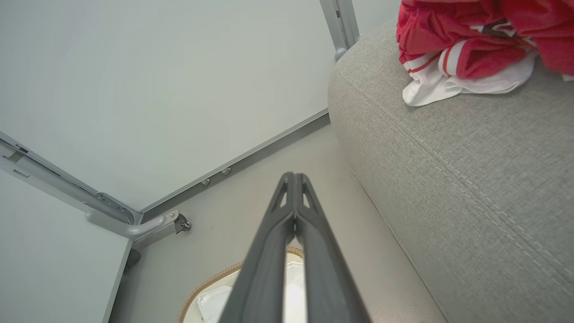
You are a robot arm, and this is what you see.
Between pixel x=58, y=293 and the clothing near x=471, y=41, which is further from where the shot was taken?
pixel x=58, y=293
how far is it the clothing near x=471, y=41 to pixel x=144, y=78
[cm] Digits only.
67.2
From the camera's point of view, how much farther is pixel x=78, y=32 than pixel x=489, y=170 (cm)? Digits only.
32.5
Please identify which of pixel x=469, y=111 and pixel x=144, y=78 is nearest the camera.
pixel x=469, y=111
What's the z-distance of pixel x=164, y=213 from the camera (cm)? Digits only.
88.3
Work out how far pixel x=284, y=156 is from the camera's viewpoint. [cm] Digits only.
78.1
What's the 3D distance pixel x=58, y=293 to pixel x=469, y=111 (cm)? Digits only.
85.9
